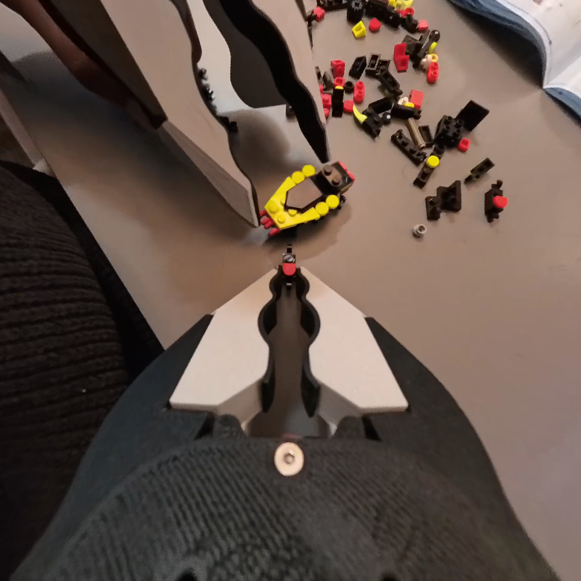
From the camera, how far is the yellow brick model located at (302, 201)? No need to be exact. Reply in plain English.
The distance from the camera to the yellow brick model located at (302, 201) is 14cm.
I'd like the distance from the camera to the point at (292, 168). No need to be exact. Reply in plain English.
The point at (292, 168) has a depth from the camera of 17cm.
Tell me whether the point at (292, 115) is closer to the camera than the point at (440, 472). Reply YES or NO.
NO
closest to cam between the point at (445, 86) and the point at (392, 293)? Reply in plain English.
Between the point at (445, 86) and the point at (392, 293), the one closer to the camera is the point at (392, 293).
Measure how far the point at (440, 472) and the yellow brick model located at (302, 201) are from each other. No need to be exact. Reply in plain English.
A straight line from the point at (440, 472) to the yellow brick model located at (302, 201) would be 13cm long.
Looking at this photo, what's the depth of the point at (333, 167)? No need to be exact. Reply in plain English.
The image puts the point at (333, 167) at a depth of 15cm.
